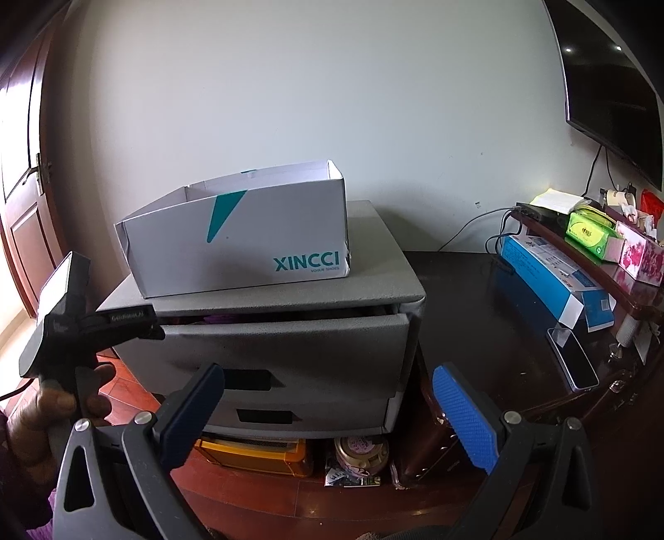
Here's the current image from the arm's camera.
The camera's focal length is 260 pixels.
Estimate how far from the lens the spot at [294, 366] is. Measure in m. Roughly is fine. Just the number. 0.29
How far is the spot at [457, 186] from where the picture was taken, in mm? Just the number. 542
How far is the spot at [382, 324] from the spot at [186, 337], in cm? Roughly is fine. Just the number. 22
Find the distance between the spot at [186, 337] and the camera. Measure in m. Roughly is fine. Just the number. 0.26
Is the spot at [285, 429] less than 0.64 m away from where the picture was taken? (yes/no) Yes
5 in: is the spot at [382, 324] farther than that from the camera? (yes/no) Yes
